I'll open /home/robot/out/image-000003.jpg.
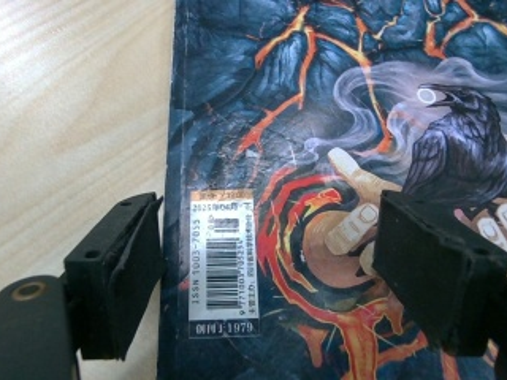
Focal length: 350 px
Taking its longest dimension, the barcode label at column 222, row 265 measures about 4 cm.
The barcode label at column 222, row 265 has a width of 2 cm.
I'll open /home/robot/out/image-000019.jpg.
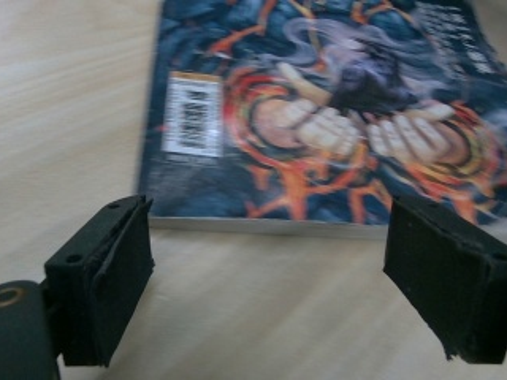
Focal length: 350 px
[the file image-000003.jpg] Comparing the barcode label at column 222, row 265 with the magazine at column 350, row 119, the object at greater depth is the magazine.
